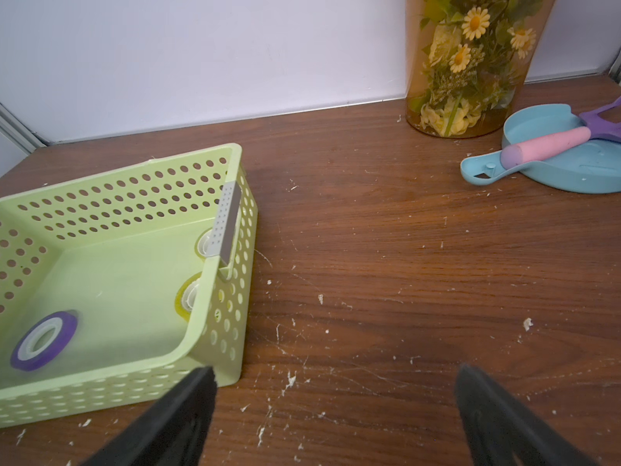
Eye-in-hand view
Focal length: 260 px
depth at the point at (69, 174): 21.5 inches
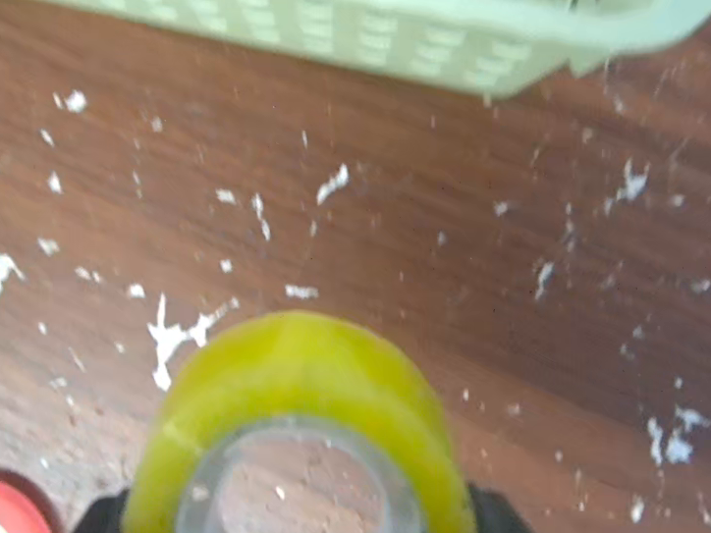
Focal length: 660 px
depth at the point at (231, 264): 7.7 inches
